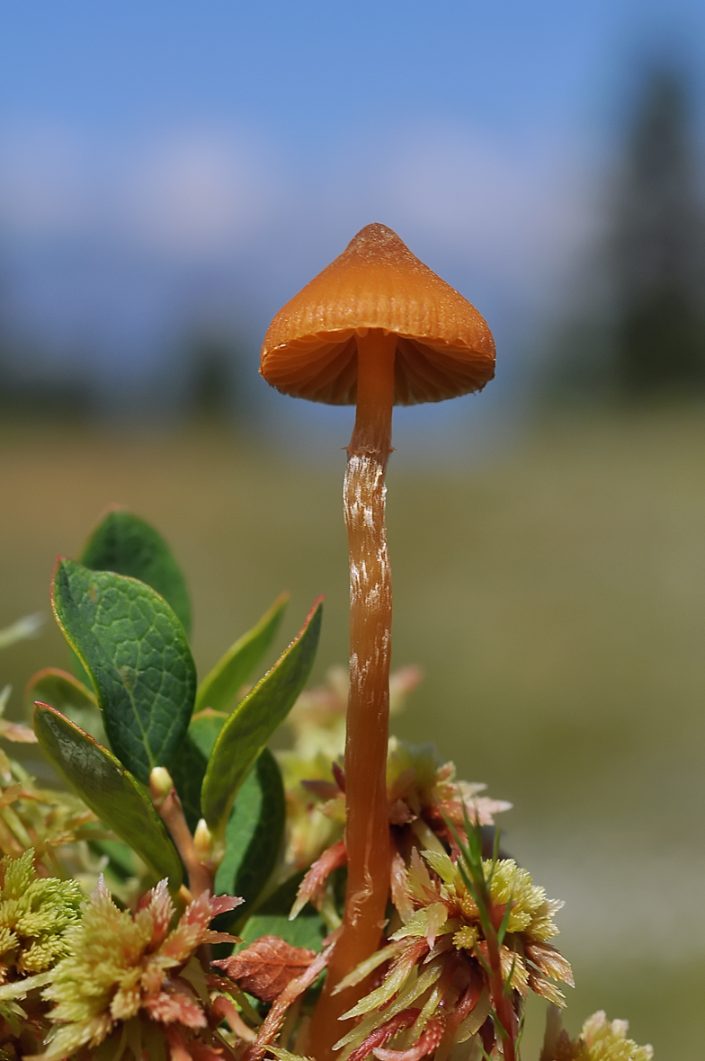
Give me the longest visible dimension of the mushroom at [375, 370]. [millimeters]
around 71 mm

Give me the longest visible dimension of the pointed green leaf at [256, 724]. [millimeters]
around 20 mm

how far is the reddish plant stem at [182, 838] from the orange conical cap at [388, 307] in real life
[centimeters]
around 4.9 cm

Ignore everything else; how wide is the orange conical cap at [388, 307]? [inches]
around 0.7 in

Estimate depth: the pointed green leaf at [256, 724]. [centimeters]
around 9.0 cm

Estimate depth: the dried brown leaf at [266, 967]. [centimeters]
around 9.2 cm

